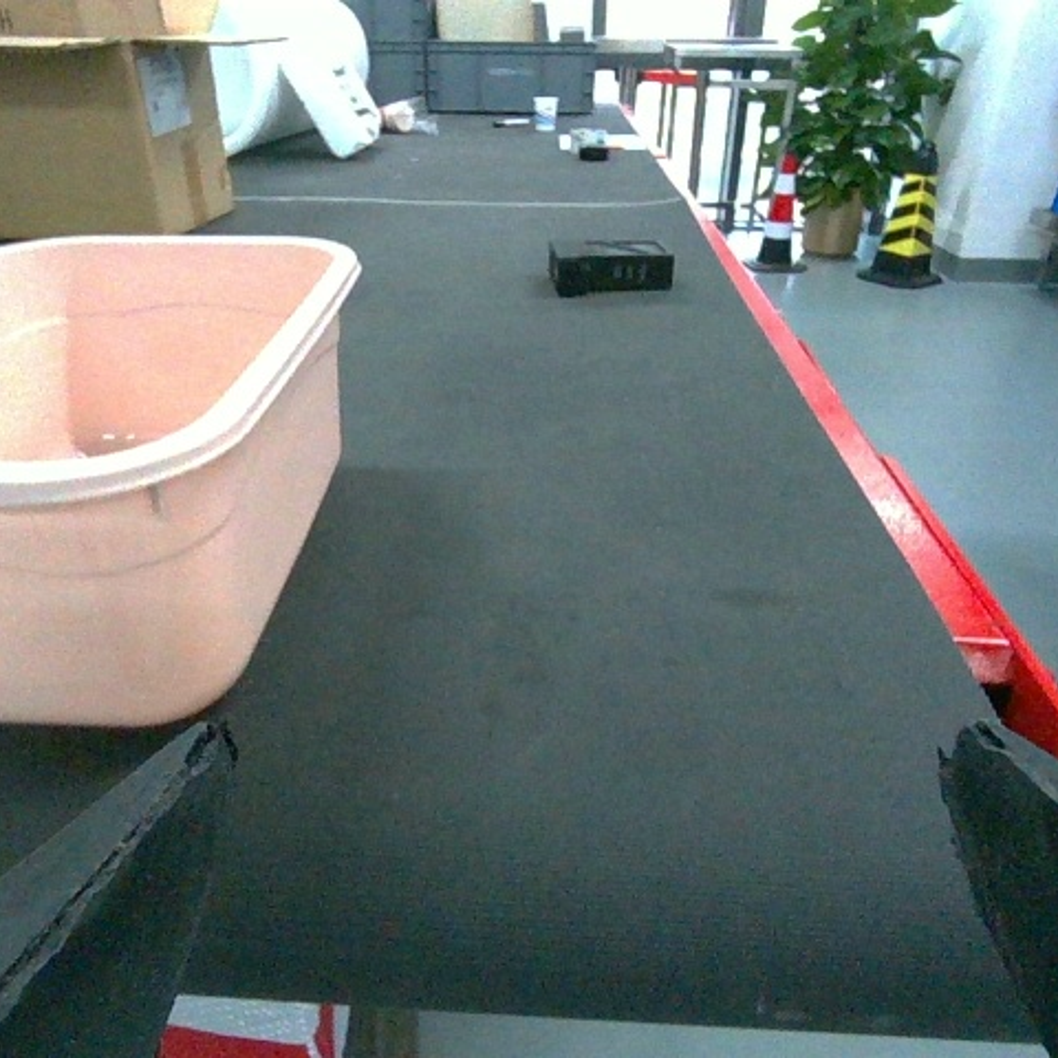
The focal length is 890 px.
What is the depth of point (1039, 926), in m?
0.09
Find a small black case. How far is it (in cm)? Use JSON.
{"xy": [611, 265], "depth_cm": 100.8}
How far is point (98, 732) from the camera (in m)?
0.39
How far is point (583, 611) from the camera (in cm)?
46.3
